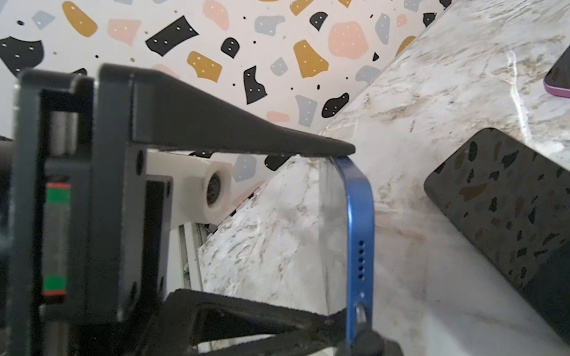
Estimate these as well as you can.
<question>Taking depth into account, what's the distance between the surface at column 60, row 151 and the surface at column 454, row 119? Report lengths in millimeters. Leave out the unit.</question>
<answer>280</answer>
<question>Taking depth into account, what's the distance between the surface at column 499, row 128 and the surface at column 495, row 324? Report lengths in millimeters. Leave out the unit.</question>
<answer>145</answer>
<question>Taking depth into account, what's the distance between the surface at column 218, row 281 and the surface at column 0, row 325? Report lengths in millimeters. Leave out the unit.</question>
<answer>261</answer>
<question>How far is the surface at column 60, row 151 from where the picture was taken? Report lengths in millimeters. Leave out the unit.</question>
<answer>115</answer>
<question>Say whether the surface at column 154, row 214 is located less than 360 millimeters from the camera that shot this. Yes or no?</question>
<answer>Yes</answer>
<question>Distance from camera to the surface at column 218, row 281 minus distance to the surface at column 0, row 325: what is it? Report lengths in millimeters. Leave out the unit.</question>
<answer>255</answer>
